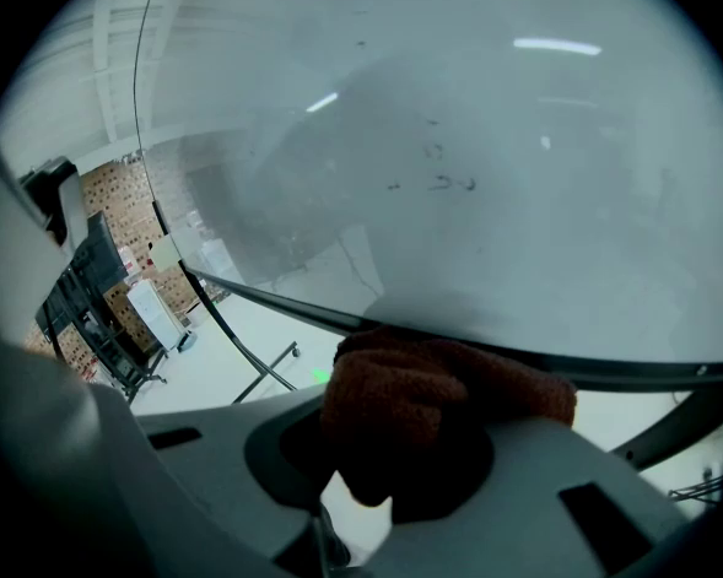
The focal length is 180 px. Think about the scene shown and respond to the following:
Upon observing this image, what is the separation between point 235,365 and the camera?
134.4cm

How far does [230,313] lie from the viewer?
1961 millimetres

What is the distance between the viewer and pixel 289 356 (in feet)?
4.063

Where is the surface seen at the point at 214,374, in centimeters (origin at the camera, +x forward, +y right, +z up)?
(128.2, -125.6, -73.8)

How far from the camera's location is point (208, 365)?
1.391 m

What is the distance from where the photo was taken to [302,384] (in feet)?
3.434

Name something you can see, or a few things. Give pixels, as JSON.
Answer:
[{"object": "whiteboard", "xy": [496, 156]}]

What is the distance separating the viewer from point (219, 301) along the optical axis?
2396 millimetres

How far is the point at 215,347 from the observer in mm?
1572

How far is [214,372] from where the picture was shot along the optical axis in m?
1.307
